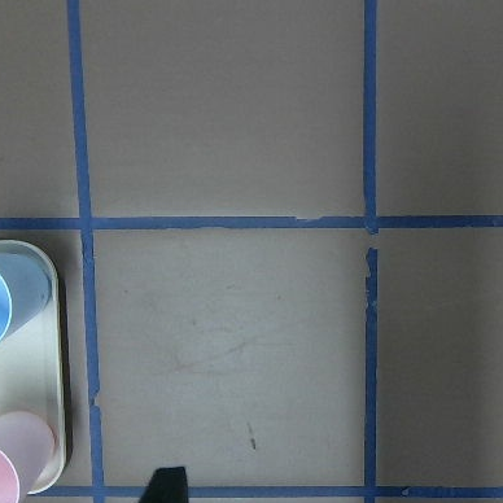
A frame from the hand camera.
- Distance between end-effector fingertips and the cups at (22, 446), in centimeters? Format: JSON
- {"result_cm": 40.9}
